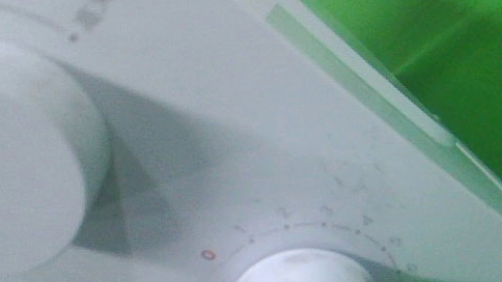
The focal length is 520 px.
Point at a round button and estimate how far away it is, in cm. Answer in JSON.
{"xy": [39, 151], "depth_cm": 8.3}
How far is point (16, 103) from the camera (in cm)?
7.9
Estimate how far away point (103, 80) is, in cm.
9.4
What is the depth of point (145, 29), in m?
0.09
